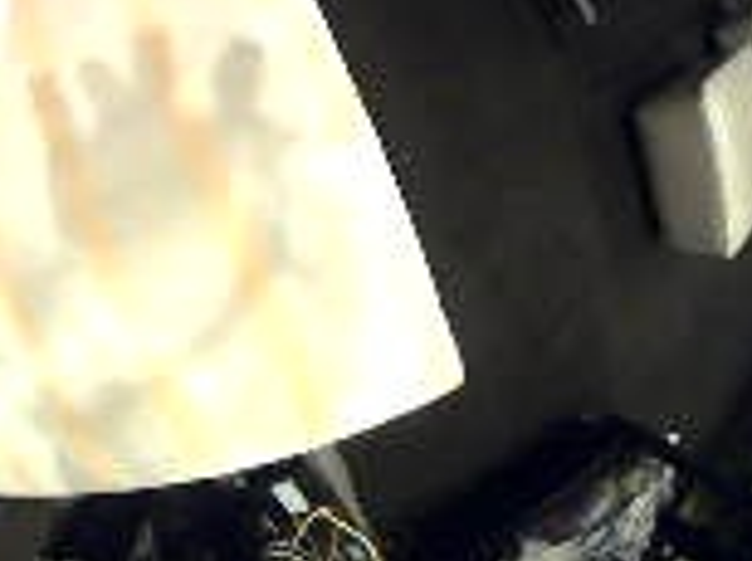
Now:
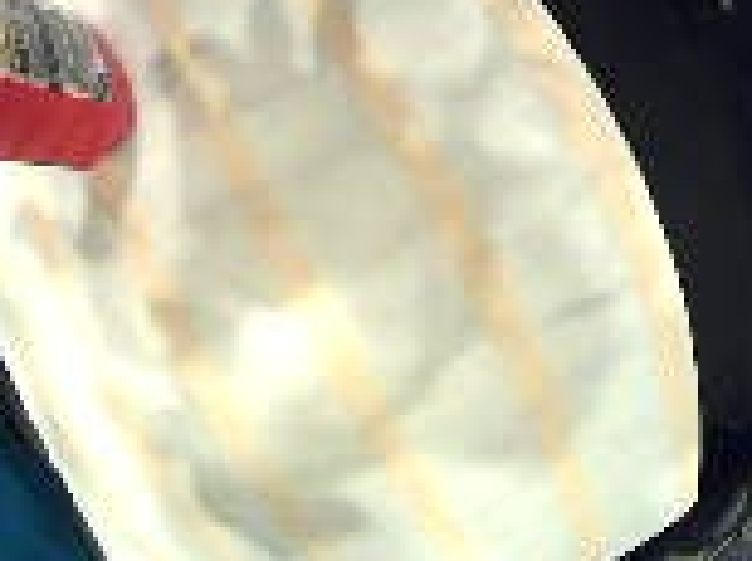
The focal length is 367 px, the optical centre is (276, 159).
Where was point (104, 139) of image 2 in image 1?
out of view
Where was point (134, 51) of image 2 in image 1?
out of view
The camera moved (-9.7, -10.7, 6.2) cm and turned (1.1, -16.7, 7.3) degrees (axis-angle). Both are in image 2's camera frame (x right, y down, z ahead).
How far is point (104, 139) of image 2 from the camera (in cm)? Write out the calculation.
Match in image 1: out of view, so can't triangulate
Depth ≈ 15.4 cm
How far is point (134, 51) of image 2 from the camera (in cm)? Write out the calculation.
Match in image 1: out of view, so can't triangulate
Depth ≈ 17.6 cm
